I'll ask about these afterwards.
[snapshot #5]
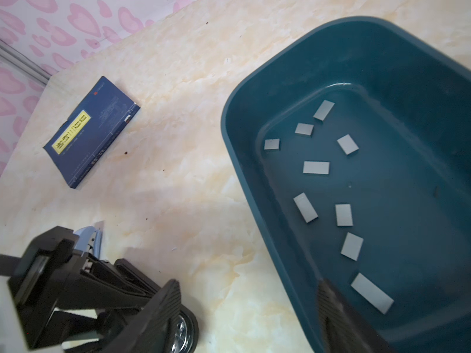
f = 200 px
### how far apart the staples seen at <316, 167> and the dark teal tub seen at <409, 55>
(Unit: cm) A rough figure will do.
11 cm.

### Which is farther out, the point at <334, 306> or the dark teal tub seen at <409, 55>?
The dark teal tub seen at <409, 55>.

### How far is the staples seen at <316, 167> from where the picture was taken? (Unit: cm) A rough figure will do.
20 cm.

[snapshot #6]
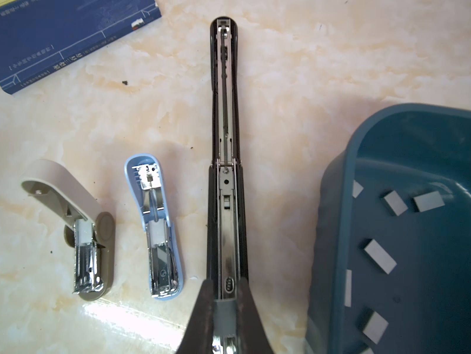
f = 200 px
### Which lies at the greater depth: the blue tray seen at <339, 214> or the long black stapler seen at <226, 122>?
The long black stapler.

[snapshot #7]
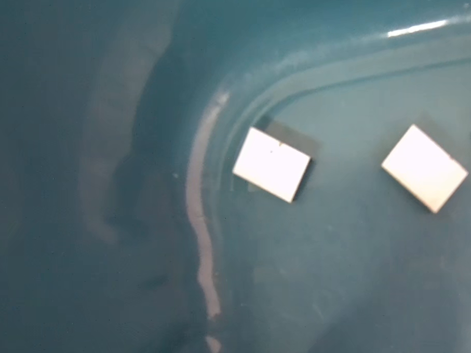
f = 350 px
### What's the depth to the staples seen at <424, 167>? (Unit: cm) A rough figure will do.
8 cm.

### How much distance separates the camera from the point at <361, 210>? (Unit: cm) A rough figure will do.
9 cm.

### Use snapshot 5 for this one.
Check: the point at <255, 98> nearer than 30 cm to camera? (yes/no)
Yes.

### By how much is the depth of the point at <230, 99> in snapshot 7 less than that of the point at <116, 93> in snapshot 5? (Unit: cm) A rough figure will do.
31 cm.

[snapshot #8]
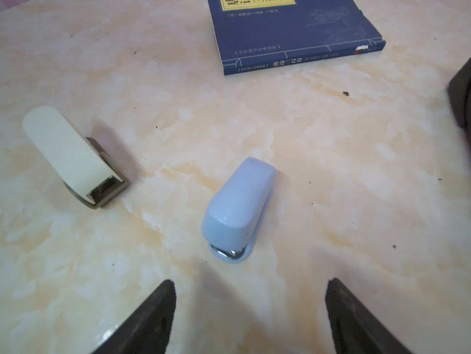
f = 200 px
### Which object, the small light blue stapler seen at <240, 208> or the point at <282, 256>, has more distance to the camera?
The point at <282, 256>.

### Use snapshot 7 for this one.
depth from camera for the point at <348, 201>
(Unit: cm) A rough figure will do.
9 cm.

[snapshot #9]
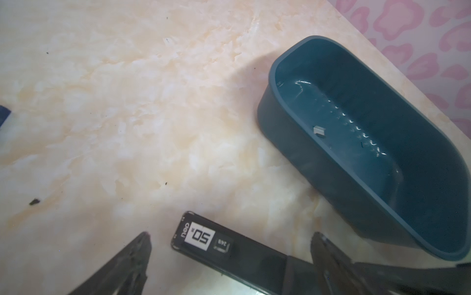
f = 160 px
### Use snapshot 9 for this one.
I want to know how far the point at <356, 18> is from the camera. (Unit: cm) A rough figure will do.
46 cm.

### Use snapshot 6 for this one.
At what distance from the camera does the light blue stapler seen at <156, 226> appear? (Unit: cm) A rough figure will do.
16 cm.

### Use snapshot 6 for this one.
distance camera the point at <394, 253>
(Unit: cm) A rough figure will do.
18 cm.

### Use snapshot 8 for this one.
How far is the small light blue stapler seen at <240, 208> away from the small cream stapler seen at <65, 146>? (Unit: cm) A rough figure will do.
12 cm.

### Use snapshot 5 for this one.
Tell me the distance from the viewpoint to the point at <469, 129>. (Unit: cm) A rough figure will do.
13 cm.

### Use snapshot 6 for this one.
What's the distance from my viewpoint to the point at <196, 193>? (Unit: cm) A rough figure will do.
18 cm.

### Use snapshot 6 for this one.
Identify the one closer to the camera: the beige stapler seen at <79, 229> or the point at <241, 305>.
The point at <241, 305>.

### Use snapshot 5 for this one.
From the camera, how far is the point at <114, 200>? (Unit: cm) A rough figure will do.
33 cm.

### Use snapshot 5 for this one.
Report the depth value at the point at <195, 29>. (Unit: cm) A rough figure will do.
41 cm.

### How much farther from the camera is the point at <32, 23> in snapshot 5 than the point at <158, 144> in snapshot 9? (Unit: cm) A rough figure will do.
38 cm.

